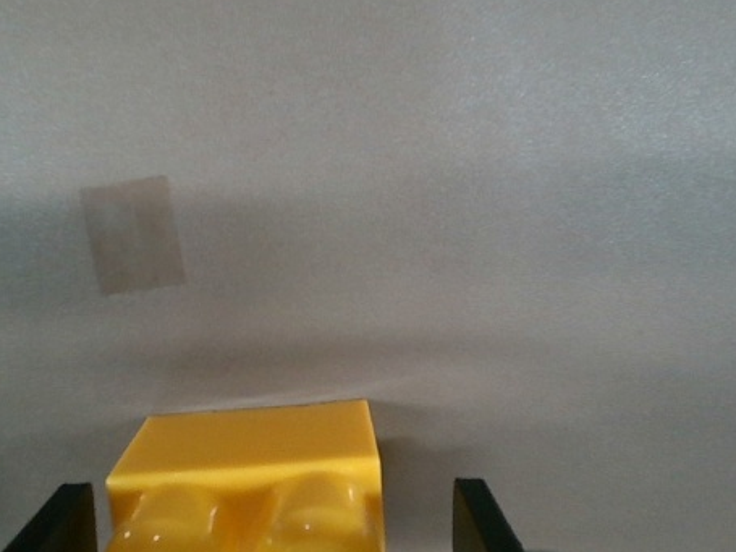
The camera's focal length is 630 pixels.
How far apart are the surface at (306, 373) and the surface at (440, 535) in real space, point to point (cm)? Approximately 6.3 cm
Work out how far the surface at (241, 170) is from the surface at (243, 423). Report lengths in cm. Approximately 6.9 cm
From this vantage point, how far off is the surface at (241, 170) (cm)? Approximately 16.7 cm
